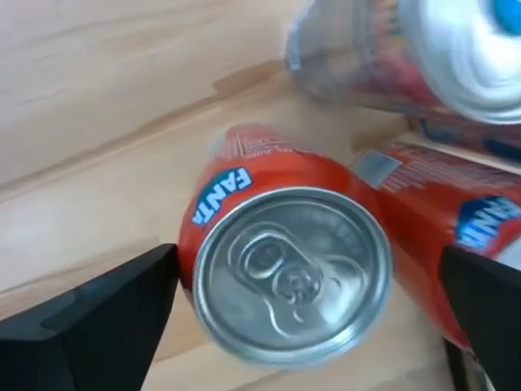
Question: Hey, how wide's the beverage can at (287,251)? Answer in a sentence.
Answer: The beverage can at (287,251) is roughly 6.0 centimeters across.

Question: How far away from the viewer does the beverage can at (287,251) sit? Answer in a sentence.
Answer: From the lens, the beverage can at (287,251) is about 9.0 centimeters away.

